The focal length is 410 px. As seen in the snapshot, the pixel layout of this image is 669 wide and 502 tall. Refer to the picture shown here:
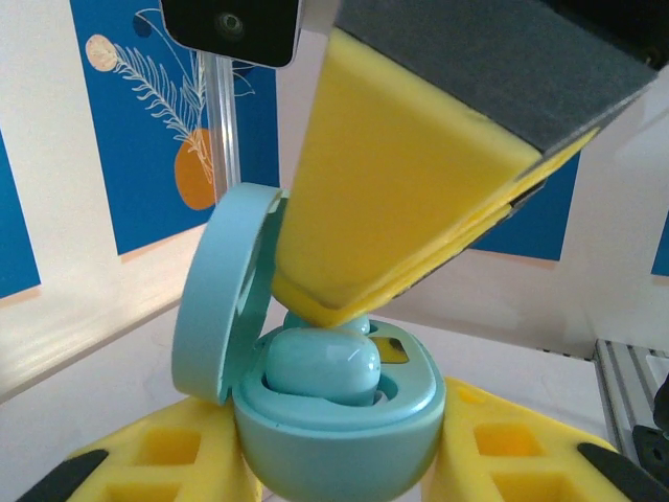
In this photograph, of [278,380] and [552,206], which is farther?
[552,206]

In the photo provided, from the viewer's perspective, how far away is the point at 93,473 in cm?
6.1

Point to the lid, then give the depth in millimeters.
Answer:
(214, 298), 65 millimeters

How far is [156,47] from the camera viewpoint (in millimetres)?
690

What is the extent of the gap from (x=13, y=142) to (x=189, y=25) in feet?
1.786

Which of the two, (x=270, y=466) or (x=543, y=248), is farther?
(x=543, y=248)

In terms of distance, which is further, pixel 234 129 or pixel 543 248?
pixel 234 129

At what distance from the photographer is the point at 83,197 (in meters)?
0.613

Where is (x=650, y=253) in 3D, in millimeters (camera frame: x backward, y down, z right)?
(-606, 7, 470)

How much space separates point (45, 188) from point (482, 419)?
25.91 inches

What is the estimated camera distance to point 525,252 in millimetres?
682

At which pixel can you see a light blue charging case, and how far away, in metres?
(335, 435), 0.064 metres

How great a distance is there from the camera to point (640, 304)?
633 millimetres

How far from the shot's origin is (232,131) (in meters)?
0.847

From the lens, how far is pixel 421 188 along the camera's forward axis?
55 mm

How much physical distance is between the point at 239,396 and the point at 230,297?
0.068 ft

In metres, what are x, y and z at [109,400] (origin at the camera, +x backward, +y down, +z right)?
(-0.533, 0.198, -0.296)

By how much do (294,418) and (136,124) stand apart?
0.731 m

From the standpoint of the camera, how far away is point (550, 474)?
0.199 feet
